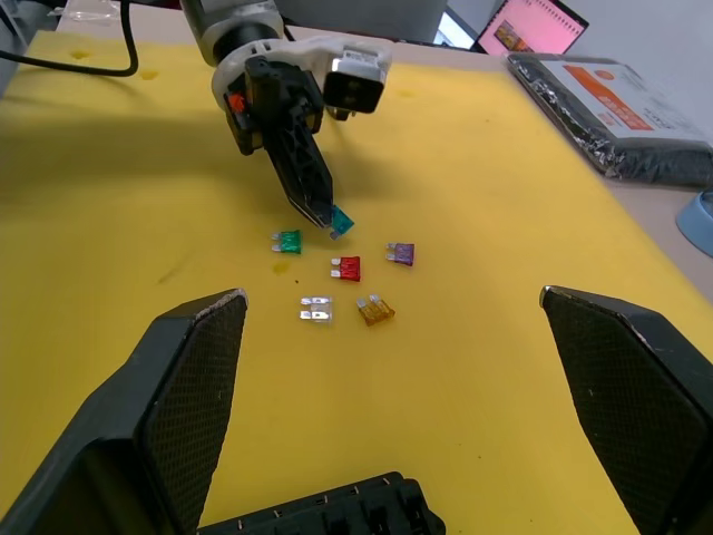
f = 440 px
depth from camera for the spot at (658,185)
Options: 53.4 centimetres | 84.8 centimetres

53.4 centimetres

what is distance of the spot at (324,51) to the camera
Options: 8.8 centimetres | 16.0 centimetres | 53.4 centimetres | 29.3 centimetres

29.3 centimetres

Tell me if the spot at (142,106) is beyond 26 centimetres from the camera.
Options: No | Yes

Yes

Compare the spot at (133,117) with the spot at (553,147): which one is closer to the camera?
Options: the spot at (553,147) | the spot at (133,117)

the spot at (133,117)

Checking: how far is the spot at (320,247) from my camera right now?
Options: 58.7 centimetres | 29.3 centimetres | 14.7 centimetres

29.3 centimetres

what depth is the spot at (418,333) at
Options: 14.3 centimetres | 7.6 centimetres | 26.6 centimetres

26.6 centimetres

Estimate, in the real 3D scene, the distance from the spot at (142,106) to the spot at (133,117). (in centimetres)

1.8 centimetres

